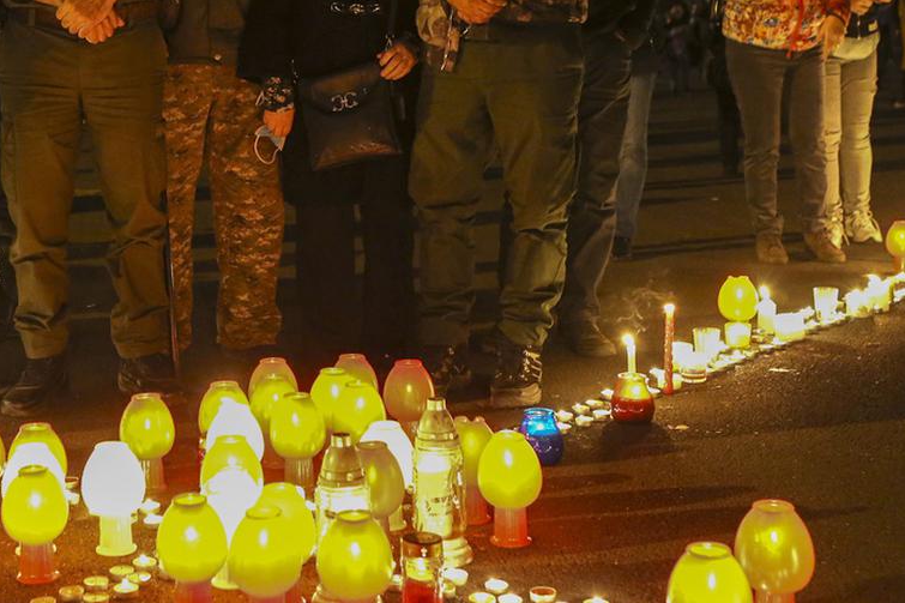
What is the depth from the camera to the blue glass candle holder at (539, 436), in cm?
438.7
